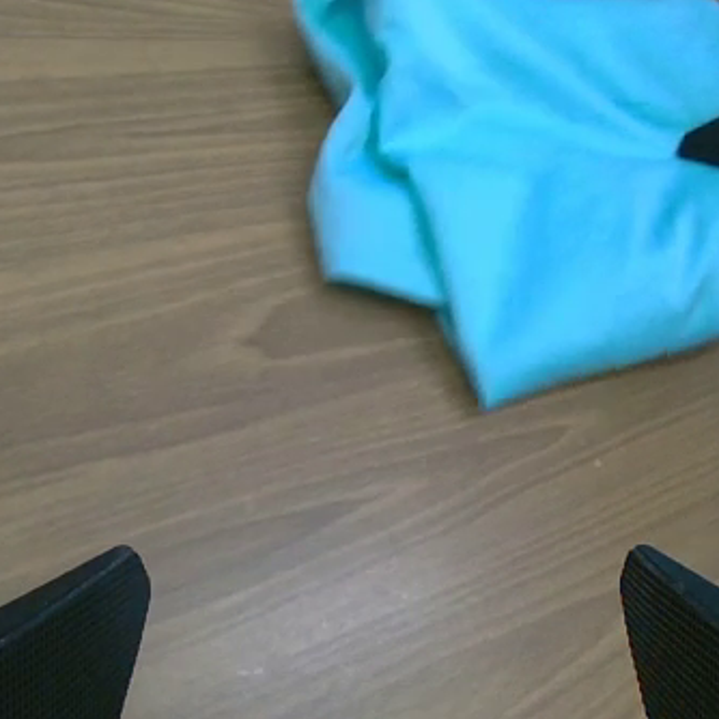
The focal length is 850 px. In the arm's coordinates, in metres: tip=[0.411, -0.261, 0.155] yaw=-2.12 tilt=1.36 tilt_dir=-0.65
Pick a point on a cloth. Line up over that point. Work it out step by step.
Cloth: at (502, 181)
Going straight down, the gripper lands at: (212, 700)
Offset right in the picture ≈ 0.096 m
Offset up in the picture ≈ 0.224 m
Picture right, in the arm's axes = (cos(yaw), sin(yaw)) = (cos(-2.12), sin(-2.12)) = (-0.522, -0.853)
Picture up, in the arm's axes = (-sin(yaw), cos(yaw)) = (0.853, -0.522)
Move = offset right · picture right + offset up · picture up = 0.096 · (-0.522, -0.853) + 0.224 · (0.853, -0.522) = (0.141, -0.199) m
Goal = tip + move = (0.411, -0.261) + (0.141, -0.199) = (0.552, -0.460) m
Distance to move = √(0.141² + (-0.199)²) = 0.244 m
Already lined up (within 0.02 m)? 0.244 ≥ 0.02, so no
